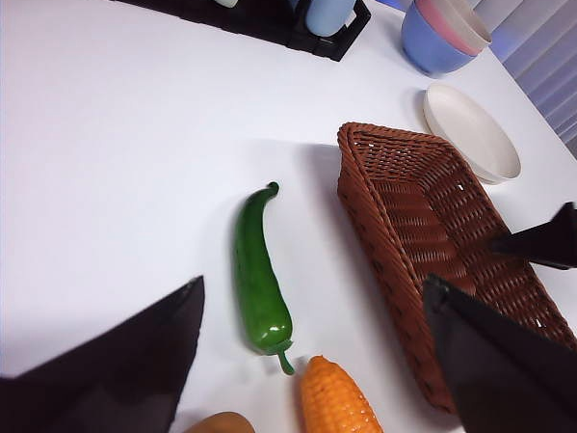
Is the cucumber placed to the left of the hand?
Yes

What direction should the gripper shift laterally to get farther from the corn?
Left

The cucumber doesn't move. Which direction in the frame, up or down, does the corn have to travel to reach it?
Up

